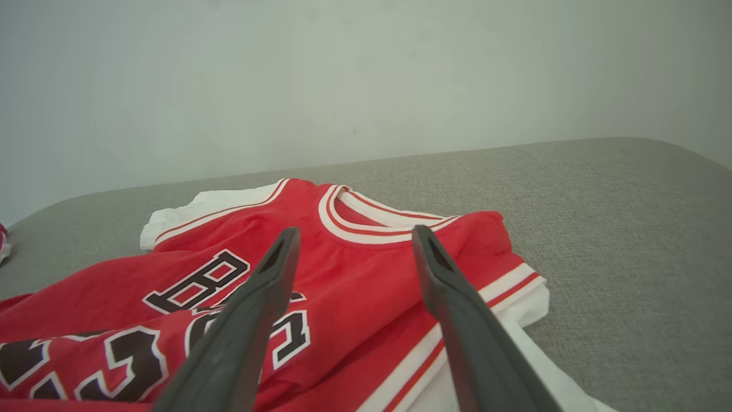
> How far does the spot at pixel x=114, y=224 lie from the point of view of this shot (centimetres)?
~32.6 centimetres
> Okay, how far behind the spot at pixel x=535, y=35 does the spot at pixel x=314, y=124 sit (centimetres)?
~11.2 centimetres
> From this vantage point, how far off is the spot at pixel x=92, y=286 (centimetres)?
~19.6 centimetres
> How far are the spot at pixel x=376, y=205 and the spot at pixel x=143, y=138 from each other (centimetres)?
~59.8 centimetres
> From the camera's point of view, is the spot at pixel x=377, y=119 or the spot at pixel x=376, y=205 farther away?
the spot at pixel x=377, y=119
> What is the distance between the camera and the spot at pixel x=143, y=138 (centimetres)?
~59.0 centimetres
